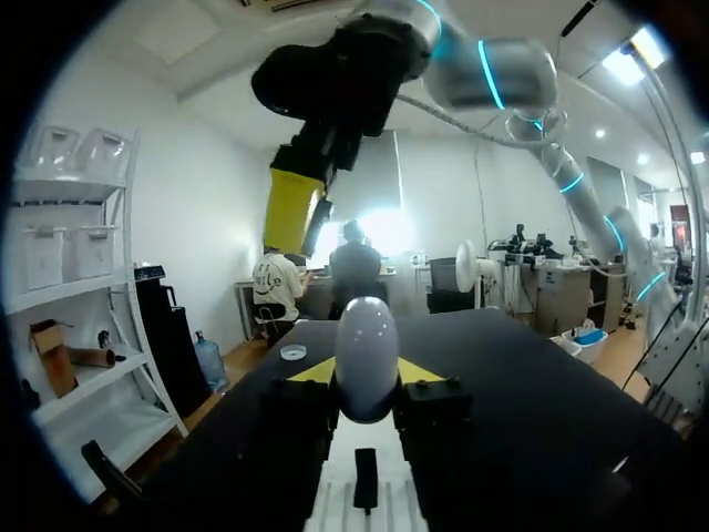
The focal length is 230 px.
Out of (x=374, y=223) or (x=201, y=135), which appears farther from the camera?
(x=374, y=223)

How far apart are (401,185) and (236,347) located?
2.703 meters

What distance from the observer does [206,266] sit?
1870 mm

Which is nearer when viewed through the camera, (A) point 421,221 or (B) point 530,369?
(B) point 530,369

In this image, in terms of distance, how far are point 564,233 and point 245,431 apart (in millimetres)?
3763

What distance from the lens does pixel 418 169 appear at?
268.2 cm

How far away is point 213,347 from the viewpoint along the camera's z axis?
4.597ft

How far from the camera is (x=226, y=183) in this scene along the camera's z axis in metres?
2.134

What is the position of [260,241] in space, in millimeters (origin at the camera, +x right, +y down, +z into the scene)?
(-1372, -397, 2839)

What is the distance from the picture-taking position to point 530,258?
1.719 meters

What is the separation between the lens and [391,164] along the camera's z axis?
2675 mm

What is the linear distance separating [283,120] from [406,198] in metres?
1.764

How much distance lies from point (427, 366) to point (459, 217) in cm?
267.9

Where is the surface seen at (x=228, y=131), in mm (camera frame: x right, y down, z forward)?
(-1610, -1650, 2037)

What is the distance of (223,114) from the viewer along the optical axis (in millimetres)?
1692

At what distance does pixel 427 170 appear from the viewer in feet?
8.790

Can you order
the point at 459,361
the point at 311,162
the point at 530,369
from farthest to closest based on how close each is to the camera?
1. the point at 459,361
2. the point at 530,369
3. the point at 311,162

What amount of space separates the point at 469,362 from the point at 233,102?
2.626 meters

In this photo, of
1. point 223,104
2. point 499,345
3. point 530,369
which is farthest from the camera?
point 223,104

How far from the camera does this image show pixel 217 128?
184.6cm

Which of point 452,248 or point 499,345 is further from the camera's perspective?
point 452,248

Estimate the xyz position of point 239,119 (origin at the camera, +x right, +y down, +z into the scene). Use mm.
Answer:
(-1370, -1662, 1875)

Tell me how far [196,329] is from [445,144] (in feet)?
11.563
